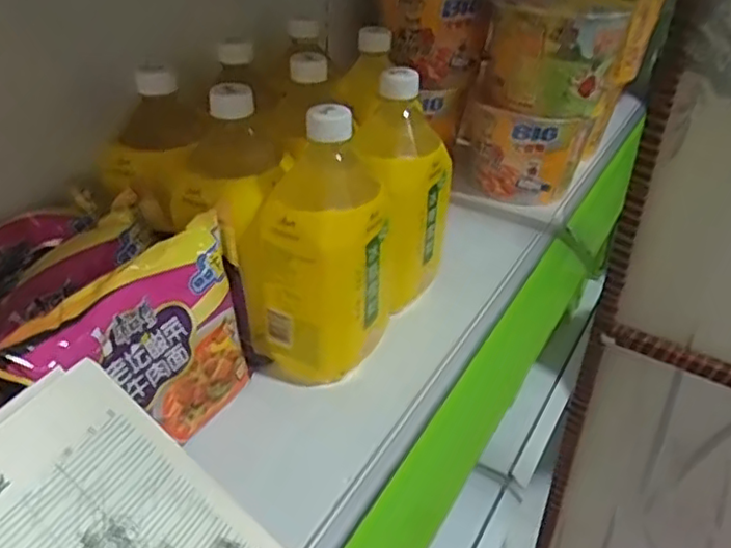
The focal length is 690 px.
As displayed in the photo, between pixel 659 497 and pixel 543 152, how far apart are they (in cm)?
46.5

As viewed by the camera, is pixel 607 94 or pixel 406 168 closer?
pixel 406 168

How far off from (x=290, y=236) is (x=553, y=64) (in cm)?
34.5

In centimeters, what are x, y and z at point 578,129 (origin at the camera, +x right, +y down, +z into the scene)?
(22.6, -15.3, 73.0)

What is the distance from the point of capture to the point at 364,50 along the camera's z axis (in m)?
0.63

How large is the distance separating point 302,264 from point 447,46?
37.9 centimetres

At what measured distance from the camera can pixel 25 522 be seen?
0.30 m

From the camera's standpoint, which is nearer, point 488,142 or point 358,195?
point 358,195

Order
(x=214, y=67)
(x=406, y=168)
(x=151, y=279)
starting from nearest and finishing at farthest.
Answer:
1. (x=151, y=279)
2. (x=406, y=168)
3. (x=214, y=67)

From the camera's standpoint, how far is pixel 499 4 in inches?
26.35

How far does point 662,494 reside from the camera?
85.7 cm

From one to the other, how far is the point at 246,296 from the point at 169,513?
0.607 ft

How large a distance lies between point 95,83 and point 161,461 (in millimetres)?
363

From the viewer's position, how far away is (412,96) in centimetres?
52.1

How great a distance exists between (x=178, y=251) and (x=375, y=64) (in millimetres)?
277

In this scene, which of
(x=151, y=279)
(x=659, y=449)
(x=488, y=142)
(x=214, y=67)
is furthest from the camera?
(x=659, y=449)

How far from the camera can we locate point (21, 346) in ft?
1.24

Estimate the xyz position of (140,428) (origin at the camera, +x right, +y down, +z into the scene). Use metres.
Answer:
(-0.117, 0.080, 0.359)

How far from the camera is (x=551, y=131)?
713mm

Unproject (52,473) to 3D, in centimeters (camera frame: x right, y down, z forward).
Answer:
(-14.4, 9.2, 31.7)

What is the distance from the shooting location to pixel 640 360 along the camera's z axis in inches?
29.20

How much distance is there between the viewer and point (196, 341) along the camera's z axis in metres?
0.45

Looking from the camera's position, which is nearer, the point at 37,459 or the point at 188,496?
the point at 37,459
